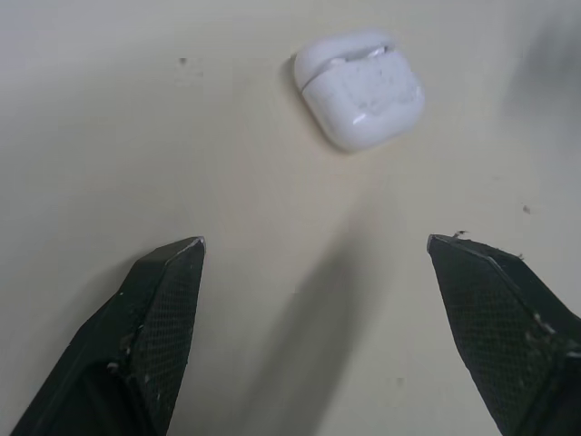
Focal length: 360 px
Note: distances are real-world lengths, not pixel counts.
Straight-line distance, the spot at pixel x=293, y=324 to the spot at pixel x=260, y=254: one inch.
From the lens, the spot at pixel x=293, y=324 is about four inches away.
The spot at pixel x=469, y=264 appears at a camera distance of three inches.
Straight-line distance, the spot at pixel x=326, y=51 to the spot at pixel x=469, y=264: three inches.
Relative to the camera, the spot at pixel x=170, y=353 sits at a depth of three inches.
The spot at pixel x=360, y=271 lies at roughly five inches from the camera.
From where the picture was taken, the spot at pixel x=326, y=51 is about five inches away.
